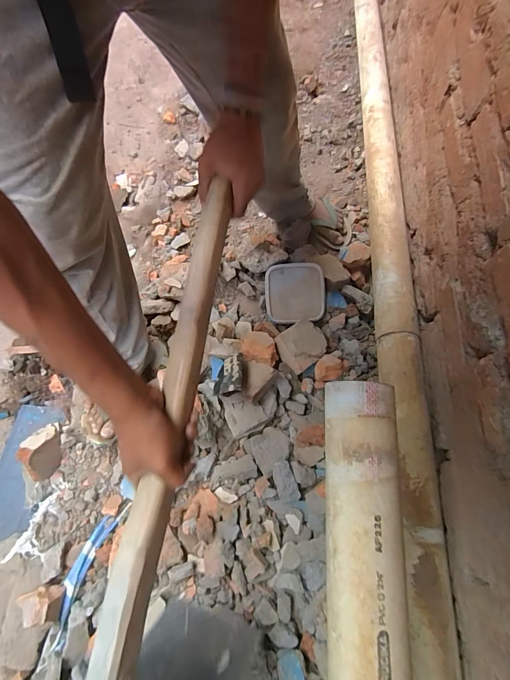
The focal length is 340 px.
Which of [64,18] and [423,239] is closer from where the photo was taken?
[64,18]

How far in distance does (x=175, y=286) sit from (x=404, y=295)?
0.568m

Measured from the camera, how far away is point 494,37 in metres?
0.468

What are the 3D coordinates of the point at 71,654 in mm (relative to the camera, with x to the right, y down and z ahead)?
(-350, 599, 641)

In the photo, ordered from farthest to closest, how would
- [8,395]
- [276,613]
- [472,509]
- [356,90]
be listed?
[356,90] > [8,395] > [276,613] > [472,509]

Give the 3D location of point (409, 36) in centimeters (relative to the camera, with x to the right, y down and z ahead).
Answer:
(39.3, -77.3, 85.5)

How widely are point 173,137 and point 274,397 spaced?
3.293ft

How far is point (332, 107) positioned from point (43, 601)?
1.569m

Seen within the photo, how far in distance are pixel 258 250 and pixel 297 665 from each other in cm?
86.7

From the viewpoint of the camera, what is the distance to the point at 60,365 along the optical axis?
29.7cm

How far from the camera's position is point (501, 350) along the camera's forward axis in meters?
0.418

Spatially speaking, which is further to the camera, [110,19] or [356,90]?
[356,90]

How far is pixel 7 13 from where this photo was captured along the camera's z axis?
34.4 cm

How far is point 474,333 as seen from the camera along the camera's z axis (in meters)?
0.474

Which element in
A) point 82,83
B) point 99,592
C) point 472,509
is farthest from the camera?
point 99,592

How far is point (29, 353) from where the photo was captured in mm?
1019

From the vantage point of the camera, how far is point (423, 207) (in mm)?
692

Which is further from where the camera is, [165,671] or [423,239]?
[423,239]

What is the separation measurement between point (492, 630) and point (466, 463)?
187mm

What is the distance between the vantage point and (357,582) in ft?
1.008

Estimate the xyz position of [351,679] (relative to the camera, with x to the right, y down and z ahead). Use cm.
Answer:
(8.4, 29.8, 29.4)

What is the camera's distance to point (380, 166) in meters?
0.786

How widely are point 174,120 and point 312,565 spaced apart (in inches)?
55.26
